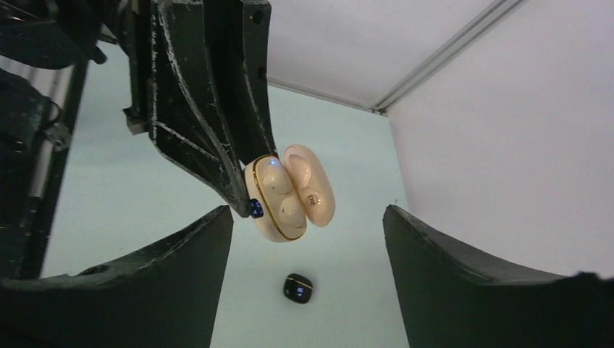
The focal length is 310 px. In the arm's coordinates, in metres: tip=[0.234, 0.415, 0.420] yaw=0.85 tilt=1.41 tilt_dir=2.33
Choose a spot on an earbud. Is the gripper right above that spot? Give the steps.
Earbud: pixel (276, 181)
Spot straight below the gripper: (277, 232)
Gap right in the image ≈ -0.008 m
Gap up in the image ≈ 0.025 m
Image right, in the arm's axes = (cos(yaw), sin(yaw)) = (cos(0.85), sin(0.85)) = (0.660, 0.751)
Image up, in the arm's axes = (-sin(yaw), cos(yaw)) = (-0.751, 0.660)
Move = gap right × image right + gap up × image up = -0.008 × (0.660, 0.751) + 0.025 × (-0.751, 0.660) = (-0.024, 0.010) m
New position = tip + move = (0.234, 0.415) + (-0.024, 0.010) = (0.210, 0.425) m
Length of the move = √((-0.024)² + 0.010²) = 0.026 m
Lined up (within 0.02 m)? 0.026 ≥ 0.02, so no
